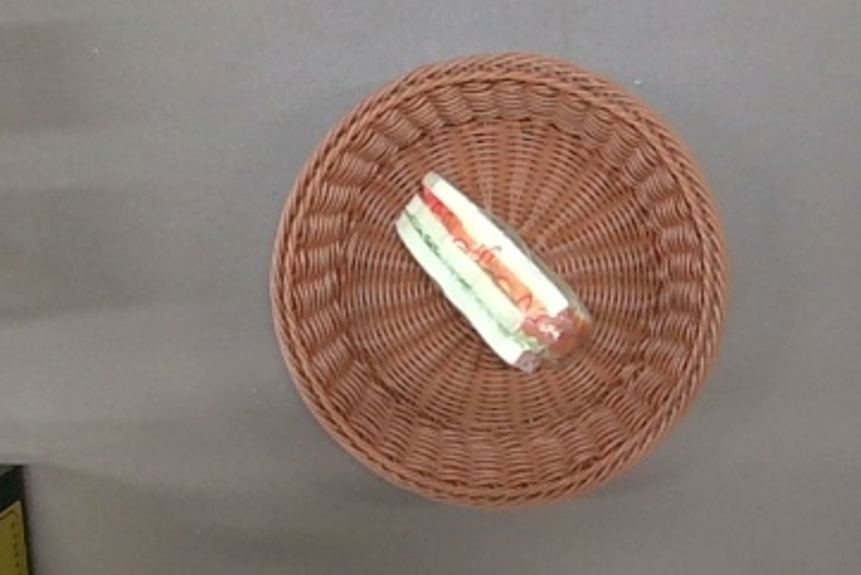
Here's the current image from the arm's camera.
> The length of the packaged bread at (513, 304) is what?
133 millimeters
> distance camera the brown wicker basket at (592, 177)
598 millimeters
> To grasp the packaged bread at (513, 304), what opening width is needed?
53 millimeters
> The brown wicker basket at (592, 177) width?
275 millimeters
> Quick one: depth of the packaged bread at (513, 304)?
541 millimeters
